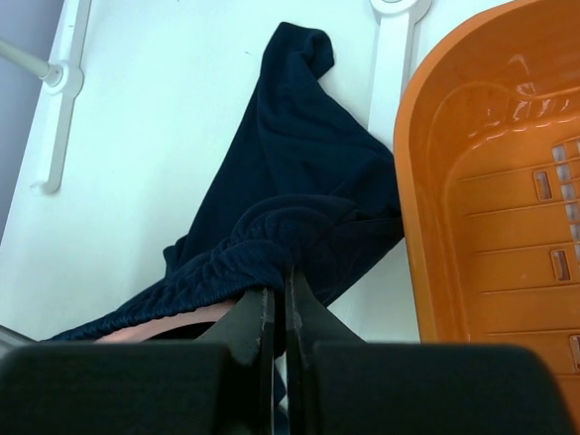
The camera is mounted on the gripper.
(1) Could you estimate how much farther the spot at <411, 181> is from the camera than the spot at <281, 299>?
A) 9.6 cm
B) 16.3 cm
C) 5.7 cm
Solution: A
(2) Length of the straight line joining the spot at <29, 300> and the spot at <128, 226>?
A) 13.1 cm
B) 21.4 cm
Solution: B
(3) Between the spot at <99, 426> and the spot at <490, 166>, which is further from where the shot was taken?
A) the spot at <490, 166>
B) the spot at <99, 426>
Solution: A
